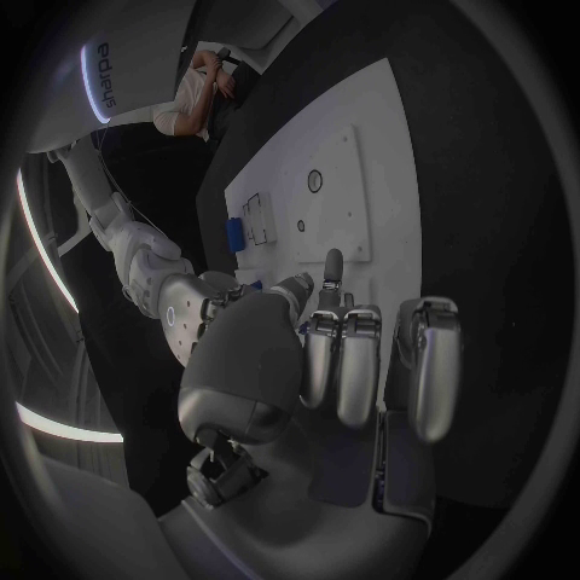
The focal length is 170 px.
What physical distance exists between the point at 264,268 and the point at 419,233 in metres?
0.254

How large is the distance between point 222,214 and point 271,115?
0.258 meters

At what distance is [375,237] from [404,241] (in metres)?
0.029

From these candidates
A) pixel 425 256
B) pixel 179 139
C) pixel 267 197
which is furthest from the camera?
pixel 179 139

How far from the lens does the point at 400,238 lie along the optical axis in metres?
0.132

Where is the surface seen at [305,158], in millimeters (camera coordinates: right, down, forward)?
(14, -127, 171)

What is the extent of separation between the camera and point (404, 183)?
115mm

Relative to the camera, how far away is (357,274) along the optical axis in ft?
0.569

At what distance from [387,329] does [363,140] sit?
0.529 feet

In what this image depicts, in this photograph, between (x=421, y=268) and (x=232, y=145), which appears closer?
(x=421, y=268)

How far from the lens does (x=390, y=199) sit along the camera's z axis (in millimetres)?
128

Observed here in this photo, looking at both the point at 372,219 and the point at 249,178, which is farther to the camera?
the point at 249,178

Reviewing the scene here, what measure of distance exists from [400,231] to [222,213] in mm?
408

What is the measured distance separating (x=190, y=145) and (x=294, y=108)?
3.929ft

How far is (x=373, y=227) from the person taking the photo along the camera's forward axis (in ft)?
0.483

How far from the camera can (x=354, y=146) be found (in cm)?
12.9

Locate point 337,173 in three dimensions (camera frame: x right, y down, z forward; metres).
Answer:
(0.046, -0.098, 0.149)

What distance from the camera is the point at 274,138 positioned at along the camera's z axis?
20.0 cm

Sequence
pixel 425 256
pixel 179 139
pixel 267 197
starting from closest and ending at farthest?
pixel 425 256, pixel 267 197, pixel 179 139

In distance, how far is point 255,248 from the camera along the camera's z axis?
310mm

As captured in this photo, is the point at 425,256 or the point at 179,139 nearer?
the point at 425,256

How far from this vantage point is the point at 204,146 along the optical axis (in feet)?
2.993

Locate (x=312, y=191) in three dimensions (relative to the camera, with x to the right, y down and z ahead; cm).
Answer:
(2.2, -9.4, 17.8)
